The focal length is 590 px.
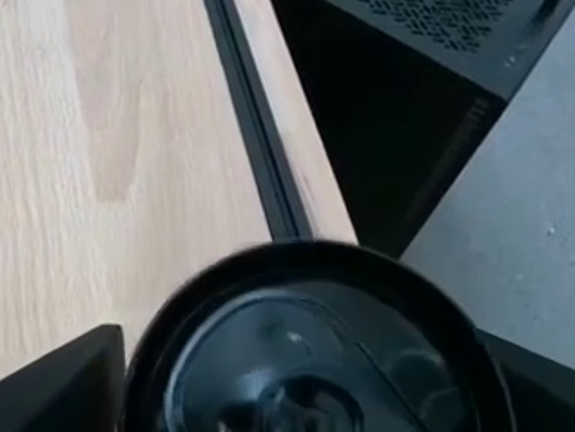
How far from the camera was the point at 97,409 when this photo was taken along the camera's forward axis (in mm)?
86

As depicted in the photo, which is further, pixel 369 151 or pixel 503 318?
pixel 503 318

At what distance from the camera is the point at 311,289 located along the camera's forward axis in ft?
0.303

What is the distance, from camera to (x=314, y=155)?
0.990ft

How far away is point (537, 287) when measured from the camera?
49.31 inches

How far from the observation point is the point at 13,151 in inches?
10.32

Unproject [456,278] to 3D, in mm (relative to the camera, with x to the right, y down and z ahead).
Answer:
(345, 131, 1245)

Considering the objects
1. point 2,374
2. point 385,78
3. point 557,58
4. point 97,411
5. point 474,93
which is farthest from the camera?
point 557,58

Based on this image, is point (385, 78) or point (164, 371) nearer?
point (164, 371)

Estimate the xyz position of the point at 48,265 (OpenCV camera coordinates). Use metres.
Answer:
(-0.101, 0.021, 0.240)

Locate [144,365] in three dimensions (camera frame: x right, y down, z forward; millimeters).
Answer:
(-22, 22, 85)

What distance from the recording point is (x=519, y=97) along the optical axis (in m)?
1.472

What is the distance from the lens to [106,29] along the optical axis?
0.978ft

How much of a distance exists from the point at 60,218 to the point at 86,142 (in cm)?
4.0

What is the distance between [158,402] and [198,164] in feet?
0.627

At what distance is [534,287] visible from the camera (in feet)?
4.107

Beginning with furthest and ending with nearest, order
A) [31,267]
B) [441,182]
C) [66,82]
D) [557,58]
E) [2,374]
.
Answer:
[557,58] → [441,182] → [66,82] → [31,267] → [2,374]

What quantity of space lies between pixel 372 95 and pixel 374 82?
24 millimetres

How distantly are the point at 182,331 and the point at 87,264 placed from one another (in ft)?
0.547

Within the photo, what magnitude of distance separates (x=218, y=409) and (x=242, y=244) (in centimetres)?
16.9

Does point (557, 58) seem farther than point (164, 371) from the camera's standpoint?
Yes

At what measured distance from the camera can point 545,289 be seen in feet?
4.108
